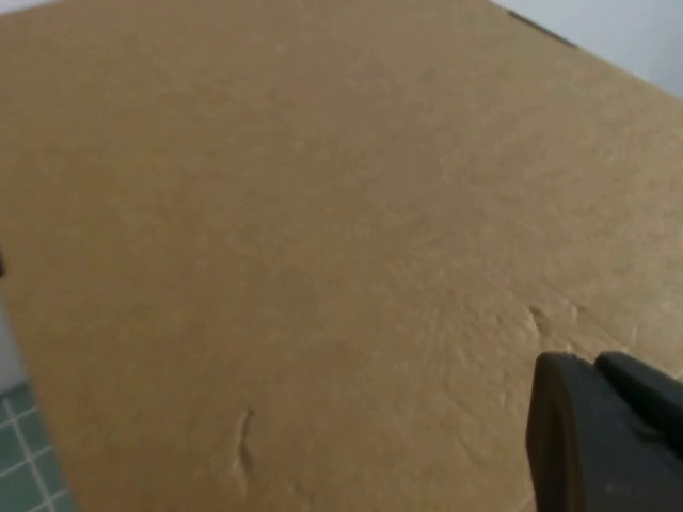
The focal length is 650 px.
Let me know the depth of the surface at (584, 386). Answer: 4.0 in.
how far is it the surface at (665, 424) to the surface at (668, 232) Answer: 7.2 in.
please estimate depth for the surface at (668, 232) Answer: 9.9 in.
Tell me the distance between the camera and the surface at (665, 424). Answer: 3.6 in.
